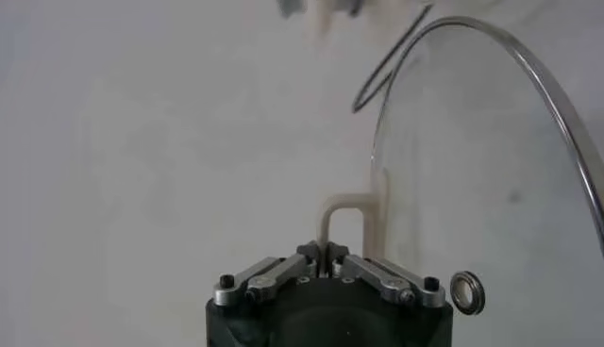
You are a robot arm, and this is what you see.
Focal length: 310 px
range to the spot at pixel (274, 191): 581 millimetres.
lens-to-spot at pixel (12, 104) distance: 589 millimetres.
the spot at pixel (207, 165) to the spot at pixel (16, 244) dist: 424 millimetres.
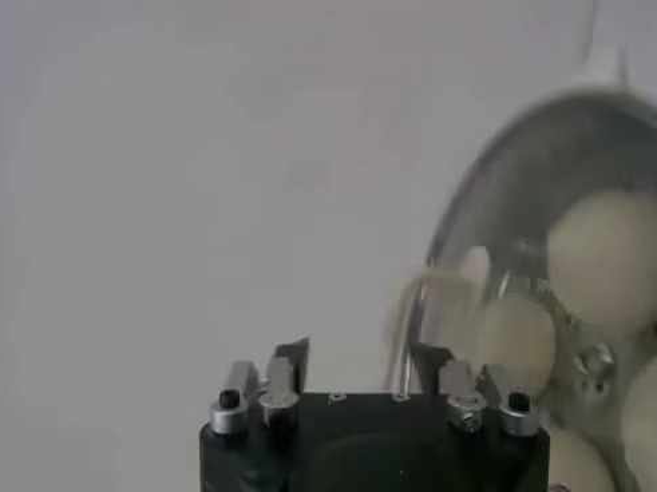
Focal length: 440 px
range to the spot at pixel (451, 126): 578 millimetres.
lens-to-spot at pixel (64, 284) distance: 507 millimetres.
the spot at pixel (143, 445) to the spot at pixel (119, 22) dist: 497 millimetres.
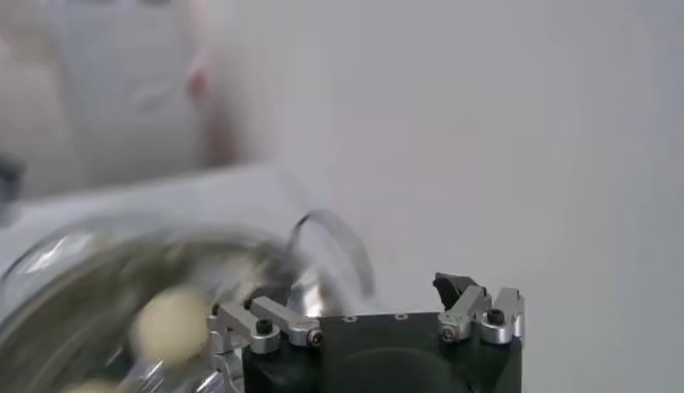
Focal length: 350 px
range to the spot at pixel (344, 301): 619 millimetres.
lens-to-spot at pixel (201, 280) distance: 428 millimetres.
the spot at pixel (620, 367) to the spot at pixel (213, 229) dist: 645 millimetres.
